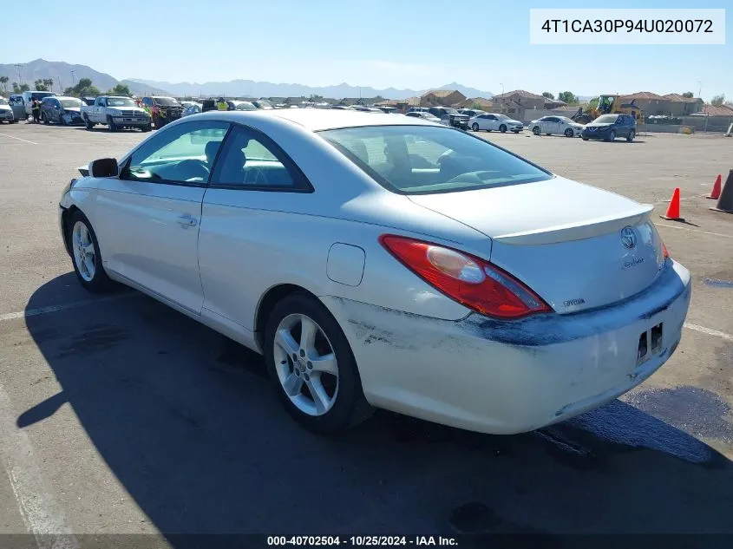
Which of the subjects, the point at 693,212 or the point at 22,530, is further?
the point at 693,212

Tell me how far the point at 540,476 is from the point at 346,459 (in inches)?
36.8

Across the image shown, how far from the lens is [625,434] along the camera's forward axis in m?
3.30

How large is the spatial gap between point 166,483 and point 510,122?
146ft

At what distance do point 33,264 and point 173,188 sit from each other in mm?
3060

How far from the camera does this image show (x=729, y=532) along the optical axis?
2.54m

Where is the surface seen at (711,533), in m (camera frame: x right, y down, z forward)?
(1.44, 1.08, 2.53)

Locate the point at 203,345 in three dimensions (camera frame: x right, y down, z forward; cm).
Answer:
(-116, 51, 434)

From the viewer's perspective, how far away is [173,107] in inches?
1462

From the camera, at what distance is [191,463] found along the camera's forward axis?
2941 millimetres

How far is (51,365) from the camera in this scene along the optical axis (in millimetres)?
3932

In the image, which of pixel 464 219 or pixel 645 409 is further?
pixel 645 409

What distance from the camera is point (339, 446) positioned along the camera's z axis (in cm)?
311

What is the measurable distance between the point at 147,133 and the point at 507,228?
32620 mm

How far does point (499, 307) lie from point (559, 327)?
0.85 ft

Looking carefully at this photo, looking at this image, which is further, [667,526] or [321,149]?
[321,149]

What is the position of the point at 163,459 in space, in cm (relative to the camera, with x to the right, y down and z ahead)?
(-99, 90, 297)

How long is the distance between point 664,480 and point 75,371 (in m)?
3.42

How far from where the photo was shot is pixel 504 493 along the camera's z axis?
276cm

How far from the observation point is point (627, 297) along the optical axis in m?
2.77

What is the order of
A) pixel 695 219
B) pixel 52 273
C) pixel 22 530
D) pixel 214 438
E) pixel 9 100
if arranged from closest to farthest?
pixel 22 530 < pixel 214 438 < pixel 52 273 < pixel 695 219 < pixel 9 100

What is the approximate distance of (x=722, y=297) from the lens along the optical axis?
18.5 ft

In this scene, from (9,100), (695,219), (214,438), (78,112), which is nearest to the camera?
(214,438)
